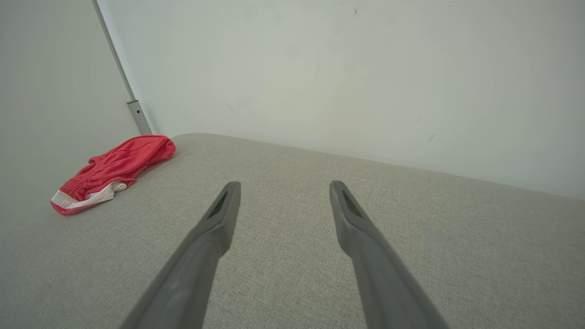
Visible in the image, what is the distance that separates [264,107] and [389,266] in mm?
603

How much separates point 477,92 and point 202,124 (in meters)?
0.770

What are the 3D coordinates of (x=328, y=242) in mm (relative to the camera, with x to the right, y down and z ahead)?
(39, 83, 233)

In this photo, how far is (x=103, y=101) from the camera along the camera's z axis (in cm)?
80.2

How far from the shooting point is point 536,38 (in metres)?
0.313

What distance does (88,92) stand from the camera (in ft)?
2.487

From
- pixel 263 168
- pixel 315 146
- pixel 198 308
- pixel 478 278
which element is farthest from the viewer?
pixel 315 146

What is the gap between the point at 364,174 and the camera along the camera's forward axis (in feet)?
1.118

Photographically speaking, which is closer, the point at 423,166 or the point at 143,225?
the point at 143,225

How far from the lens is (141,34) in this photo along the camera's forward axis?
0.732 m

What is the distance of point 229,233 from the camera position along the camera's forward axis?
0.280 ft

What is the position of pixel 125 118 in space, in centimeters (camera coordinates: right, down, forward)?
(-65.5, -17.8, 87.4)

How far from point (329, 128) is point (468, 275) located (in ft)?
1.365

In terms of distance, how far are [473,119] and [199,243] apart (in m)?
0.506

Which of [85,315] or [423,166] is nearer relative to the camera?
[85,315]

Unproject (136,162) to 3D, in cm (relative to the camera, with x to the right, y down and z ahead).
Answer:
(-26.7, 0.0, 38.2)

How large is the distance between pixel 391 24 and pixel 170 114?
80.4cm

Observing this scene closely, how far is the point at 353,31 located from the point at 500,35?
0.784 feet

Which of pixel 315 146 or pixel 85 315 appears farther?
pixel 315 146

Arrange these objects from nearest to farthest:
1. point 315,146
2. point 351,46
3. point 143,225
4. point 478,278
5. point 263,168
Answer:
point 478,278, point 143,225, point 263,168, point 351,46, point 315,146

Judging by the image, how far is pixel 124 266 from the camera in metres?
0.237

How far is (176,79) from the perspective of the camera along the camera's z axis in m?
0.758

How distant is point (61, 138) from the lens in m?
0.716
